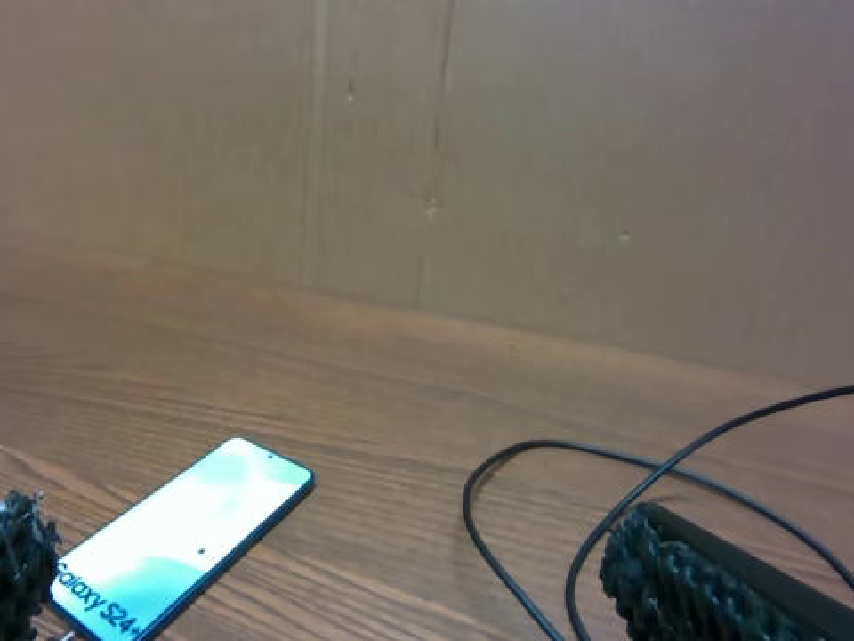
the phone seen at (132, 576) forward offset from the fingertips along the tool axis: 14.6 centimetres.
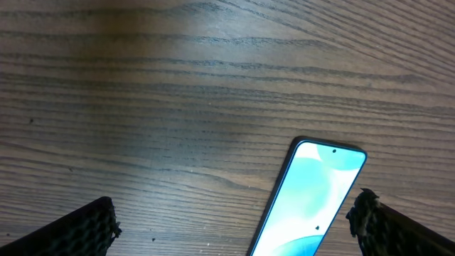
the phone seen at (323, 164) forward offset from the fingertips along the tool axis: 9.9 centimetres.
